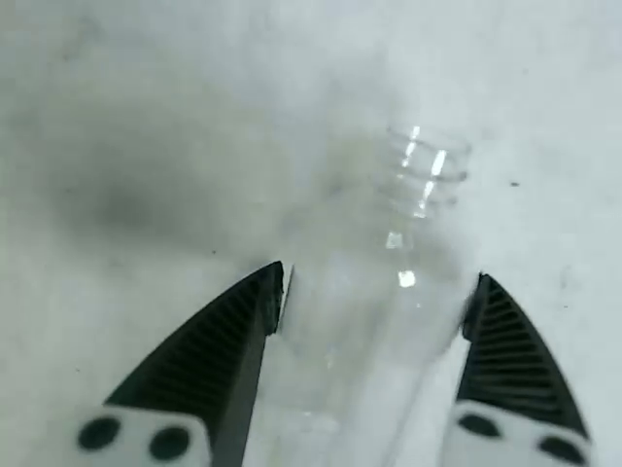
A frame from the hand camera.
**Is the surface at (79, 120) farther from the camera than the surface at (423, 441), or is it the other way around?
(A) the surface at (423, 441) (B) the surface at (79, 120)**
(A)

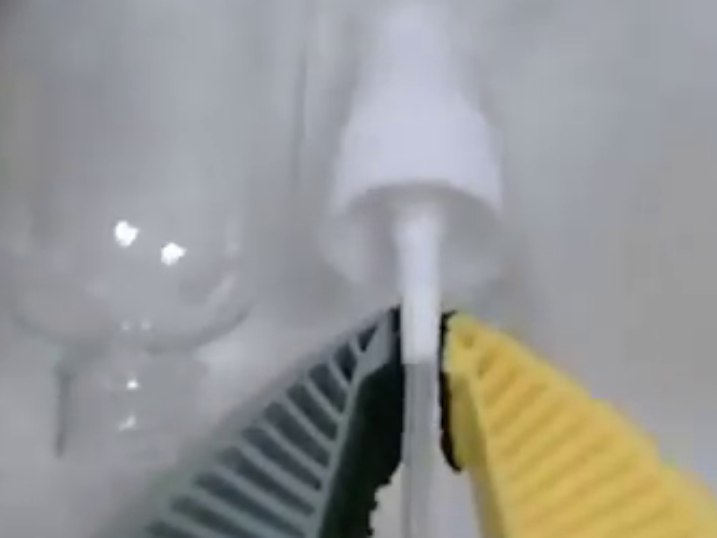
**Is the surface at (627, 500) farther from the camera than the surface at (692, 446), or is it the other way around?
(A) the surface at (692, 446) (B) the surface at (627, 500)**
(A)

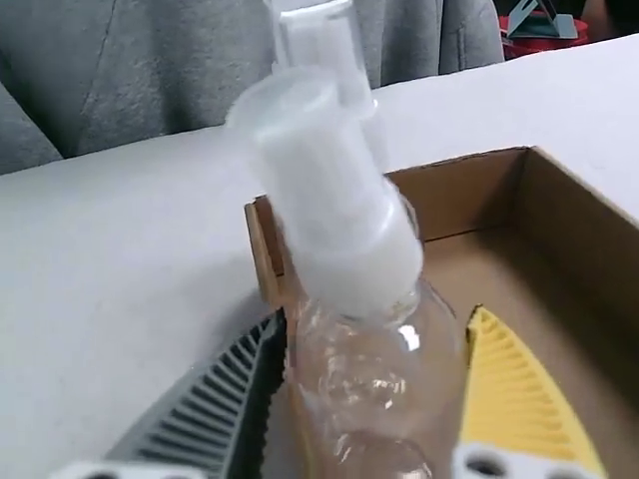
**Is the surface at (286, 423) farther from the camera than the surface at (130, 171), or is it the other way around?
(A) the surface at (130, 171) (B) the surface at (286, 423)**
(A)

